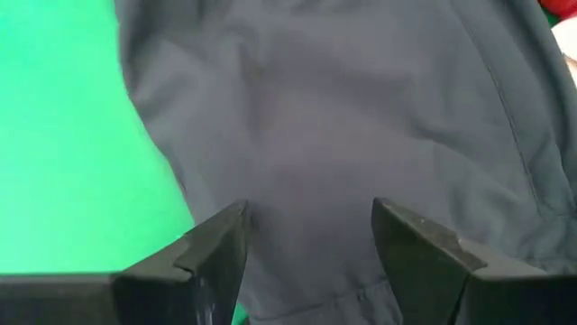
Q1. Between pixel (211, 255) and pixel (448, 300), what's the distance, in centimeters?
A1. Approximately 5.6 centimeters.

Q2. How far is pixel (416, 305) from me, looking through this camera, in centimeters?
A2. About 8.2 centimeters from the camera.

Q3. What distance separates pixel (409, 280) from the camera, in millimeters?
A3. Estimated at 85 millimeters.

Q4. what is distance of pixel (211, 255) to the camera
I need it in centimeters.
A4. Estimated at 6.4 centimeters.

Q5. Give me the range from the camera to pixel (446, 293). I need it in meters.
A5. Close to 0.068 meters.

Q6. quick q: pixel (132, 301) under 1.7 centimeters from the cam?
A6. No

